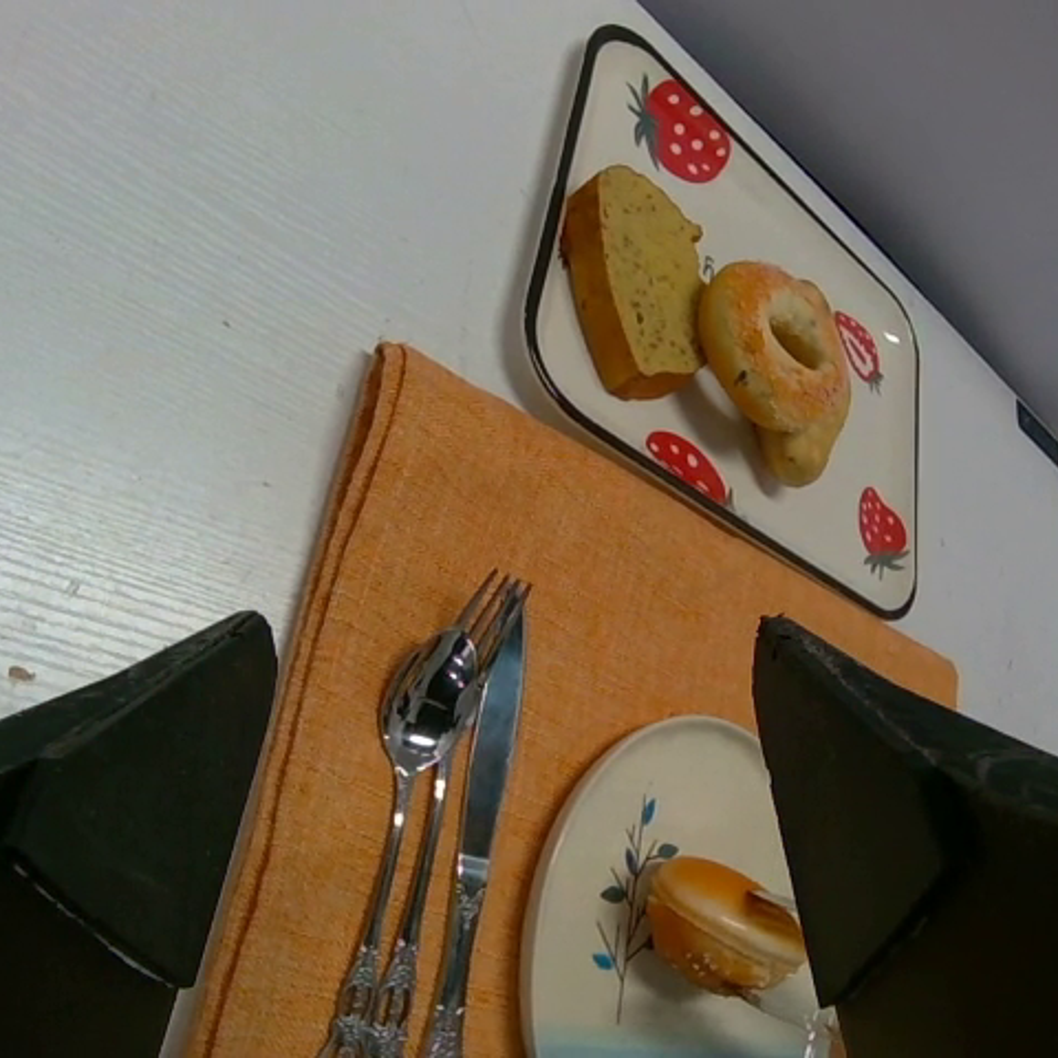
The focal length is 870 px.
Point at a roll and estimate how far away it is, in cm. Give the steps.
Position in the image: (724, 926)
Opposite edges: (646, 875), (787, 978)
Apparent span = √((787 - 646)² + (978 - 875)²) = 175 px
True span ≈ 7.0 cm
Depth = focal length × true span / apparent span = 870 × 7.0 / 175 = 34.8 cm
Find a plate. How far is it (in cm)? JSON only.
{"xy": [613, 838], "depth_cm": 37.1}
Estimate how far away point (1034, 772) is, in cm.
8.0
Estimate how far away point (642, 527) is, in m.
0.419
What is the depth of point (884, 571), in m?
0.587
